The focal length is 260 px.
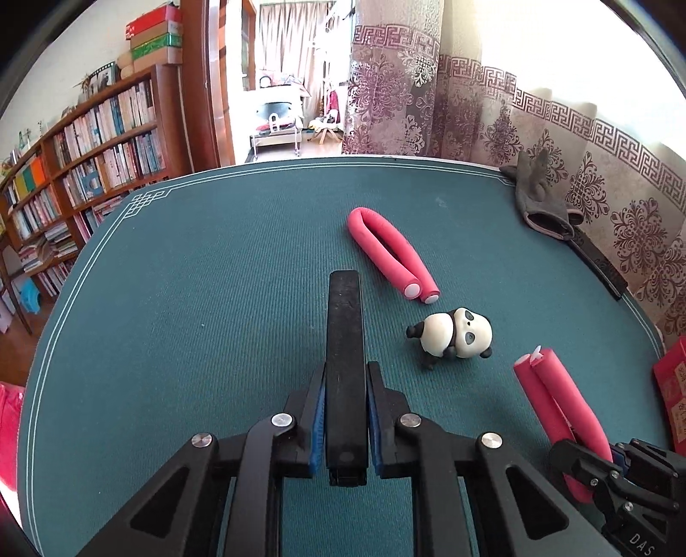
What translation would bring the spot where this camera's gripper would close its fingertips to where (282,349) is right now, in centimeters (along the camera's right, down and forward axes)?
(-4.2, -0.4, 3.5)

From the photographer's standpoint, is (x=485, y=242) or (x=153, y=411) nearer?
(x=153, y=411)

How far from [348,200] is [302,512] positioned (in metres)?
0.29

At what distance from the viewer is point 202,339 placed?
0.17 meters

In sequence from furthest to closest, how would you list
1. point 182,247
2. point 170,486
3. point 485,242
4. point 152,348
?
1. point 485,242
2. point 182,247
3. point 152,348
4. point 170,486

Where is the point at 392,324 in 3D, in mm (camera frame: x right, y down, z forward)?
(32, 16, 182)

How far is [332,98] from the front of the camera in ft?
9.44

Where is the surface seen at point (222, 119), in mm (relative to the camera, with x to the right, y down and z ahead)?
(-686, -1005, 1074)

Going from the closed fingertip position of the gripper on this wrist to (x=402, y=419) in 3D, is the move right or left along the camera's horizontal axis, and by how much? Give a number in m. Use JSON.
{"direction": "right", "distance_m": 0.018}

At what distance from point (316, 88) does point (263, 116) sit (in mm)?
1730

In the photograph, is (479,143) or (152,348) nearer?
(152,348)

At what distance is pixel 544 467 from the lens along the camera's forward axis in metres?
0.11

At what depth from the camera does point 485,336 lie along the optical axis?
0.490ft

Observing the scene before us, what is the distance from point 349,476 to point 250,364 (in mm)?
100

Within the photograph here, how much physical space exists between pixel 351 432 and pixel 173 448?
0.12 m

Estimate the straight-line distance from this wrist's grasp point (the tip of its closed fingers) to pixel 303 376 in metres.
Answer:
0.04

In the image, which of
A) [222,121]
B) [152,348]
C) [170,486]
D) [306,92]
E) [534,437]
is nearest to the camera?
[170,486]

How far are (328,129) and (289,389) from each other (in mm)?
3711

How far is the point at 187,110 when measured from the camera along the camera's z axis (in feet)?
2.71

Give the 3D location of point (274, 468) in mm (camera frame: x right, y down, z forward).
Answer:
(-20, 46, 60)

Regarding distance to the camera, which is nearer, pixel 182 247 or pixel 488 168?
pixel 182 247

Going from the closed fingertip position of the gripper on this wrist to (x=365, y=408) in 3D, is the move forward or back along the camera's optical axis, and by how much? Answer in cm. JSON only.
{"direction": "back", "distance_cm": 3.6}

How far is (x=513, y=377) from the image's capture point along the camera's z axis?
0.15 m

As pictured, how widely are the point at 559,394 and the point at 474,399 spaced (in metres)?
0.06

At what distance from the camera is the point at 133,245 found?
23.1cm

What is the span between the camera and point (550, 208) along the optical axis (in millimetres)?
279

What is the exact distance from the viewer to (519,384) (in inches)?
5.97
